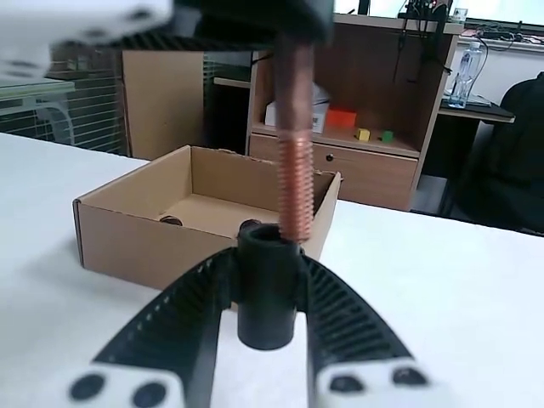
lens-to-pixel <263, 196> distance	37.2 cm
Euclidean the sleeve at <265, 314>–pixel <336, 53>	134.0 cm
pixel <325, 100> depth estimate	133.6 cm
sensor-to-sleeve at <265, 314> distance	12.7 cm
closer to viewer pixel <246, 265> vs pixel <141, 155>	pixel <246, 265>
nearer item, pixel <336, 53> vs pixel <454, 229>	pixel <454, 229>
